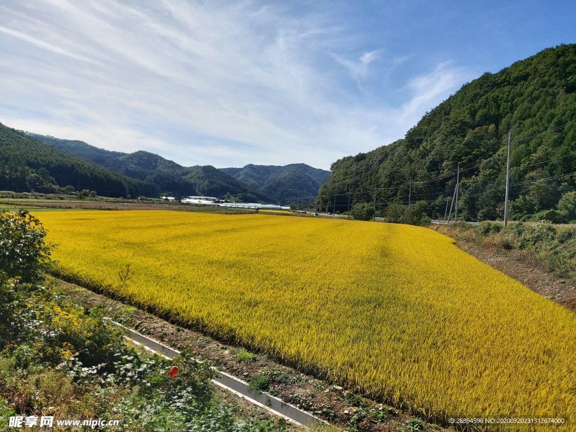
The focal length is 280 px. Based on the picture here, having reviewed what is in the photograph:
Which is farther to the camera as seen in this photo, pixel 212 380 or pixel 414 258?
pixel 414 258

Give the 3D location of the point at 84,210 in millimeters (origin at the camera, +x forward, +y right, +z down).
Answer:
(42156, -30234, -795)

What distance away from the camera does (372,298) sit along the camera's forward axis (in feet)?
28.1

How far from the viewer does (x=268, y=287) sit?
29.5 ft

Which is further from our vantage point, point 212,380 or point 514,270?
point 514,270

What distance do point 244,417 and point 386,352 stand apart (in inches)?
112

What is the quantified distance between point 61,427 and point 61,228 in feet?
77.0

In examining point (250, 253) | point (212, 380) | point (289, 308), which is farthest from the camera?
point (250, 253)

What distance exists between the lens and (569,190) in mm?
43219

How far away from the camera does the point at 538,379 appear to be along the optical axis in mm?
4648

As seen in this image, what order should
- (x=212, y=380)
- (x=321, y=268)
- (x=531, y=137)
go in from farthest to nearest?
(x=531, y=137)
(x=321, y=268)
(x=212, y=380)

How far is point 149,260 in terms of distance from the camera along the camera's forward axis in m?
11.9

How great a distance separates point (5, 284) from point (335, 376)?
19.3 ft

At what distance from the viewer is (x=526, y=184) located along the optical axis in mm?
52625

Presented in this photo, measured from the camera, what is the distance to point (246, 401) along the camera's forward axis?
4199 millimetres

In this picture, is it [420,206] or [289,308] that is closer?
[289,308]

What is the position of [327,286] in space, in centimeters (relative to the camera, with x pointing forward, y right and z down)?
(962, 135, 238)

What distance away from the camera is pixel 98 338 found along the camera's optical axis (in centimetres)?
471

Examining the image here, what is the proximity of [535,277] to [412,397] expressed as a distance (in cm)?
1324

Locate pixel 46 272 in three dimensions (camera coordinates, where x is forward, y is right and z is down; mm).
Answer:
(8062, -6854, 1608)

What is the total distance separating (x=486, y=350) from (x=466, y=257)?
14.4 m

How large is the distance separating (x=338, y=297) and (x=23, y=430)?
23.1ft

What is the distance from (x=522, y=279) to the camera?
45.2 feet
